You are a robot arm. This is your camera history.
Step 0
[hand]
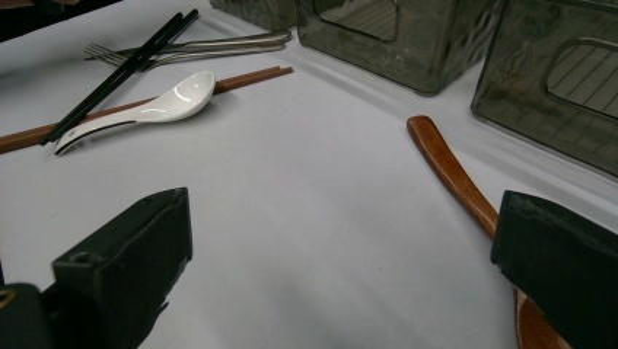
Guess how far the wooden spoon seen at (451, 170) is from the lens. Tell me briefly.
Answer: It's 17.4 cm away.
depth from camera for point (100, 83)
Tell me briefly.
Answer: It's roughly 30.8 cm from the lens.
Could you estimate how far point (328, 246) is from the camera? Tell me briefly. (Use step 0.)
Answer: 16.0 cm or so.
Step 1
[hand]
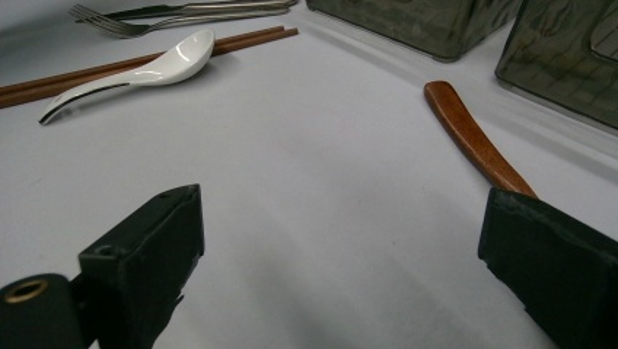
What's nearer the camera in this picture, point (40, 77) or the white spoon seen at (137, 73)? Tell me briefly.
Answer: The white spoon seen at (137, 73) is in front.
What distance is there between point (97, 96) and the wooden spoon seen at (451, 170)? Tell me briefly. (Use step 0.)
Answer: Best guess: 29.5 cm.
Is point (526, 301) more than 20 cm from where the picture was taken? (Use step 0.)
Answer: No.
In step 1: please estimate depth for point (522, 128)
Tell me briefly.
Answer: Close to 16.3 cm.
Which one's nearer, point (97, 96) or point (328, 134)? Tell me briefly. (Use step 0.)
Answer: That would be point (328, 134).
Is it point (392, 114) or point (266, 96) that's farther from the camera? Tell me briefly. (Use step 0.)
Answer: Point (266, 96), I'd say.
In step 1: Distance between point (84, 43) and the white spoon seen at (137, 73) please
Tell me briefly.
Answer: About 12.3 cm.
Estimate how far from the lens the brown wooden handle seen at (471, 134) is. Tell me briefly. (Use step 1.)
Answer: The brown wooden handle seen at (471, 134) sits about 15.8 cm away.
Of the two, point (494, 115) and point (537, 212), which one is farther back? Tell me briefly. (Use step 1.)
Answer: It's point (494, 115).
